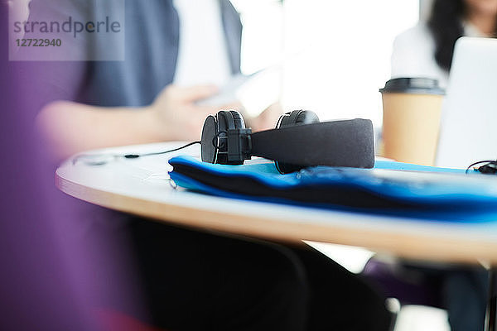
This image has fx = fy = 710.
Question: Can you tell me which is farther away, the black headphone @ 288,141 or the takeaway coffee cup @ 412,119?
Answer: takeaway coffee cup

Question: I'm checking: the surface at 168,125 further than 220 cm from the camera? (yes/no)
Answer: no

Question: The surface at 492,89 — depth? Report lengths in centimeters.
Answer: 97.9

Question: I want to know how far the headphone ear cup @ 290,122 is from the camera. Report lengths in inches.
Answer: 28.6

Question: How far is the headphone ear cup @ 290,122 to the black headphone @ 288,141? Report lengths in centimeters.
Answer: 7.7

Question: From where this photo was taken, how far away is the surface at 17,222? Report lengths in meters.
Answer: 0.696

